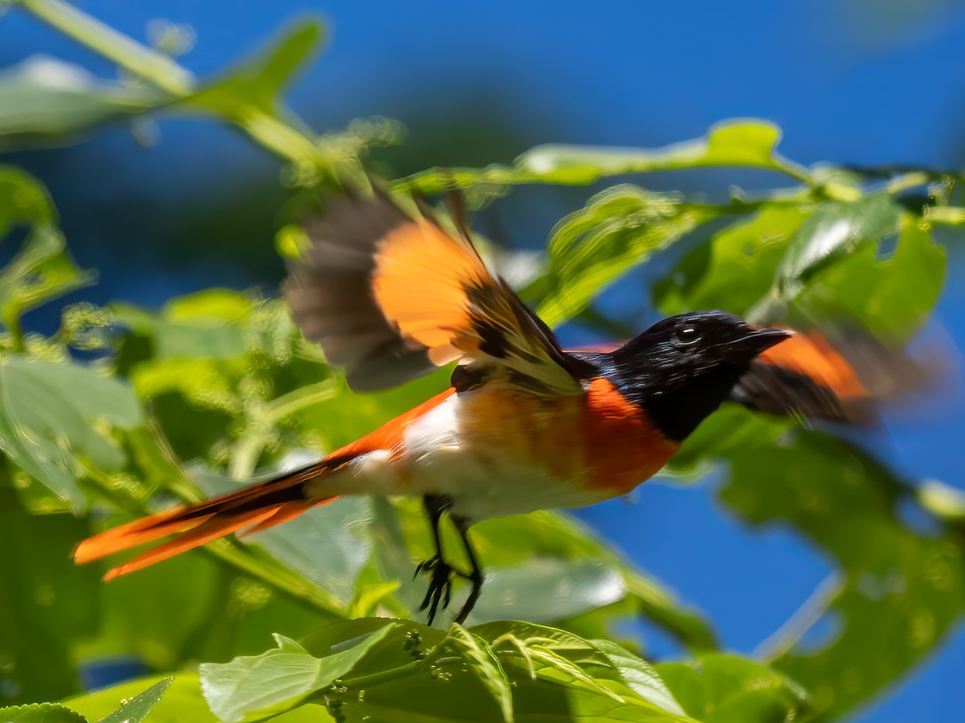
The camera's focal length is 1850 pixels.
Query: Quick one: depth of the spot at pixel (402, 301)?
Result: 342 mm
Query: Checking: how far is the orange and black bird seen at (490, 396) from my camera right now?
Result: 363 mm
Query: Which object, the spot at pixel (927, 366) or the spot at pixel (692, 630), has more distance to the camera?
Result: the spot at pixel (692, 630)
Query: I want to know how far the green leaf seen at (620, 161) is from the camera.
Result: 431 mm
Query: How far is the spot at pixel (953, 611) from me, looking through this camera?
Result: 507 mm
